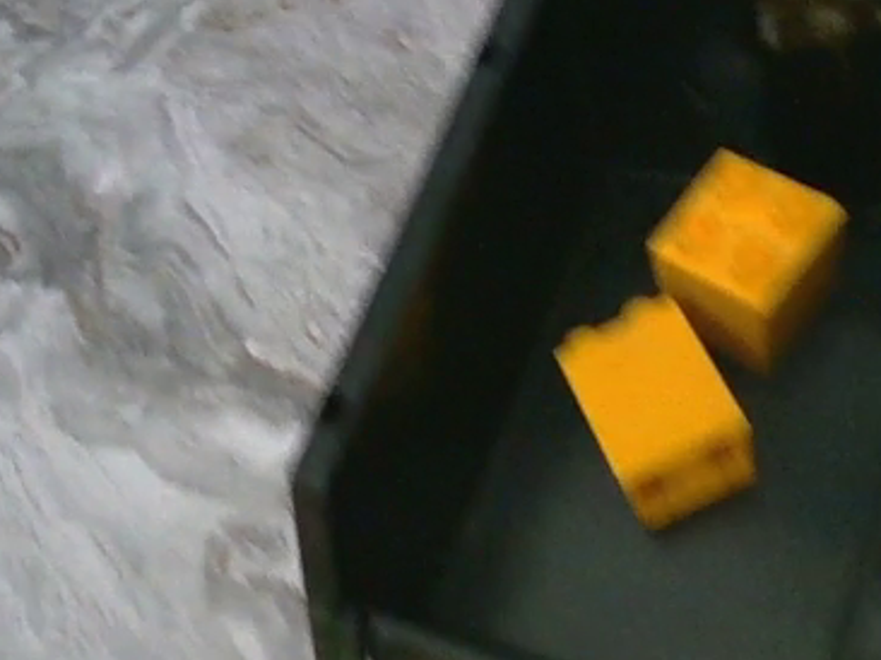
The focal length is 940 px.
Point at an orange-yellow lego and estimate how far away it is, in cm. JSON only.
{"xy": [667, 422], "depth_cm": 21.8}
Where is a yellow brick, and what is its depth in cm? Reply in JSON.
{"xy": [747, 244], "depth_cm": 21.8}
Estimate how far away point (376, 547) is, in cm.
21.9
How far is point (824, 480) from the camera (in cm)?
23.3
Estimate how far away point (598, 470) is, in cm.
25.3
